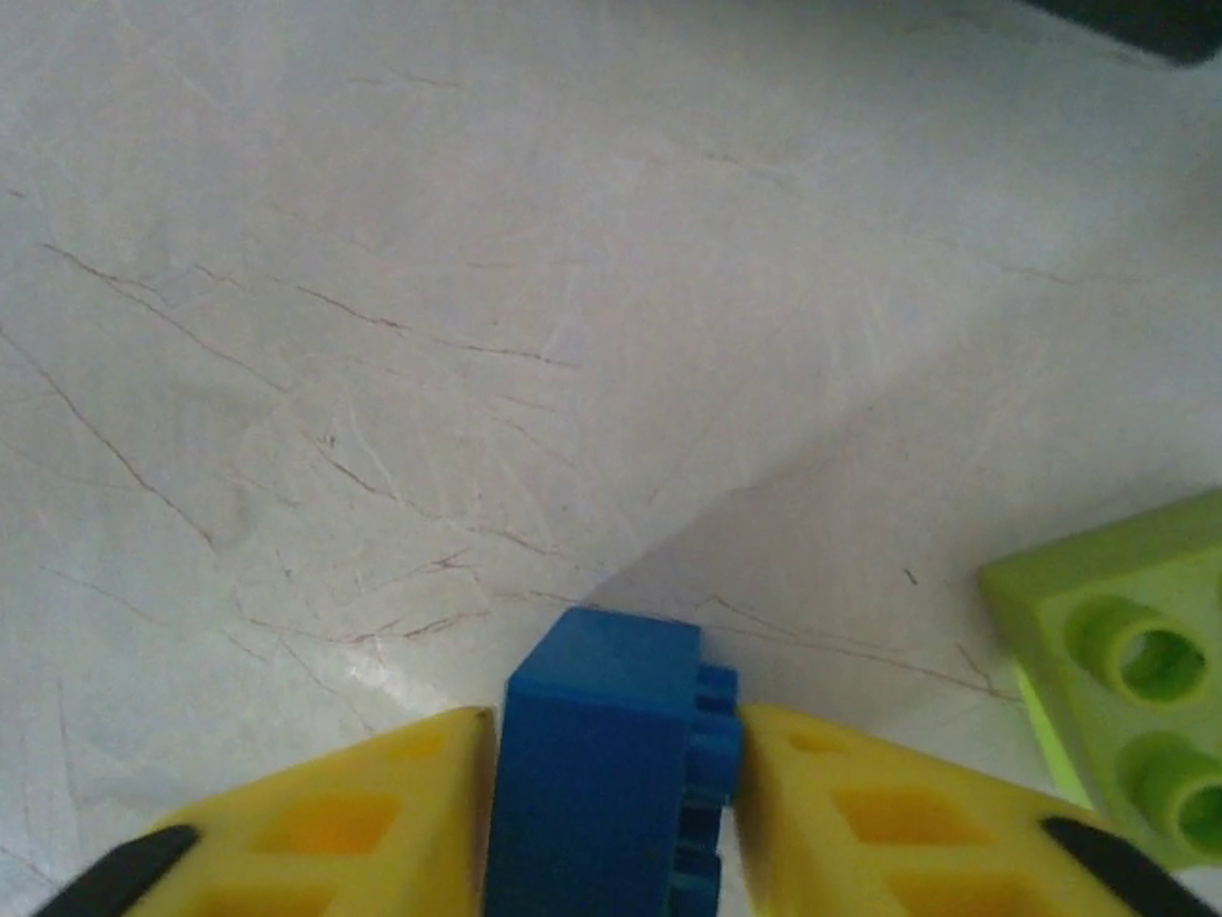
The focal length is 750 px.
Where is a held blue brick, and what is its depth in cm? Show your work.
Position in the image: (602, 805)
Edge pixels: (499, 757), (735, 783)
Size in the image = sqrt((735 - 499)^2 + (783 - 757)^2) = 237 px
Actual size ≈ 2.4 cm
Distance = focal length * actual size / size in the image = 750 * 2.4 / 237 = 7.6 cm
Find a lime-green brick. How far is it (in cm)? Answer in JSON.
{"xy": [1117, 690], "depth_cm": 7.4}
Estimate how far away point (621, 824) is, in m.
0.074
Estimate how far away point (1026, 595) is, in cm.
8.2
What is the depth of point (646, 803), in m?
0.073
